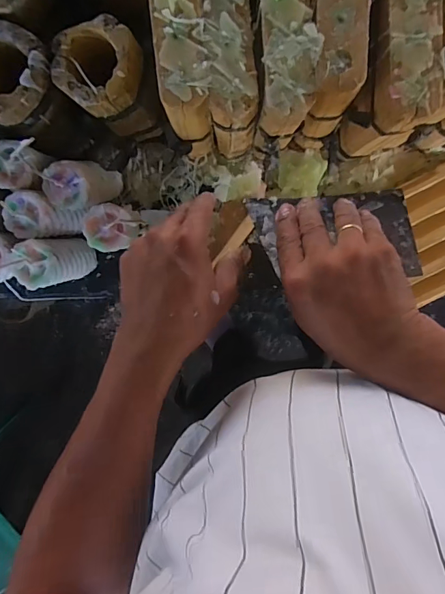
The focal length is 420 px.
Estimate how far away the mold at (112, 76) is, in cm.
48.6
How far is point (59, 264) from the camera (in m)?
0.492
